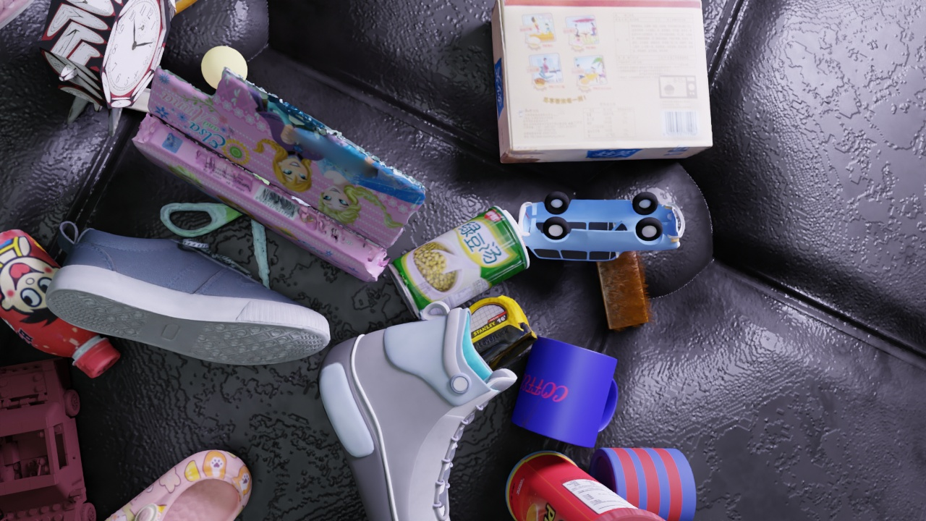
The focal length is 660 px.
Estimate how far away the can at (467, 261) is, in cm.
62.3
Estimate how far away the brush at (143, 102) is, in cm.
61.6
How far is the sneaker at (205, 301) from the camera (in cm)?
58.0
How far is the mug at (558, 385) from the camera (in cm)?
63.3
